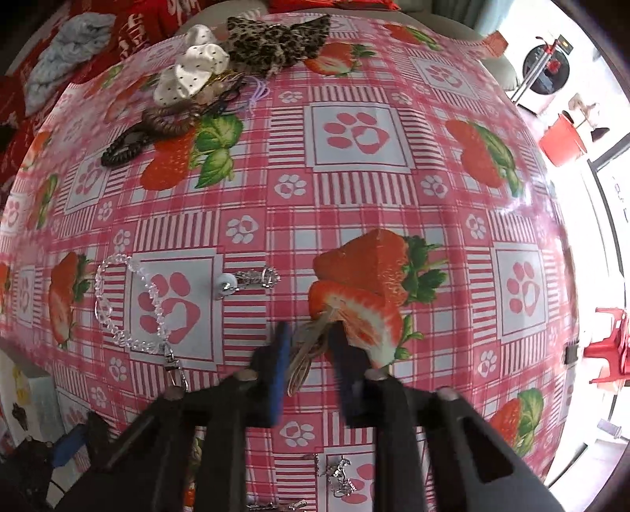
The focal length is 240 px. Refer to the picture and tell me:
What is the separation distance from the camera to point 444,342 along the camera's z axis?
123mm

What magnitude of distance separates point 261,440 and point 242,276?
0.320 ft

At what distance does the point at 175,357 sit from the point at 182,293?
39 millimetres

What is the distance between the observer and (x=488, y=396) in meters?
0.114

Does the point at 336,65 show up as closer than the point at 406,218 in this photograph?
No

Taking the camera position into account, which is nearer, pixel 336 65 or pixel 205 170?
pixel 205 170

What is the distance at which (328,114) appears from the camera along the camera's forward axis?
157mm

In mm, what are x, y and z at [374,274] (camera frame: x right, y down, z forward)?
(36, 3, 132)

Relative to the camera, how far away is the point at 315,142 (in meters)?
0.151

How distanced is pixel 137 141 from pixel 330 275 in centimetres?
19.5

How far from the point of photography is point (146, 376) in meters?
0.118

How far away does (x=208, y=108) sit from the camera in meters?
0.154

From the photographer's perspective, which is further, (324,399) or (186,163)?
(186,163)

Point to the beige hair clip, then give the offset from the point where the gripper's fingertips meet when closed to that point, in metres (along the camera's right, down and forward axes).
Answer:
[305,354], offset (-0.003, 0.008, -0.009)

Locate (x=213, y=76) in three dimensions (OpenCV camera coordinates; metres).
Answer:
(-0.087, -0.176, 0.157)

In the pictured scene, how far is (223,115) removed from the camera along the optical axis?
15.9 cm

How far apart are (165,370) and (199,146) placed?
0.516ft

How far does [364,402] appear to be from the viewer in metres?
0.070
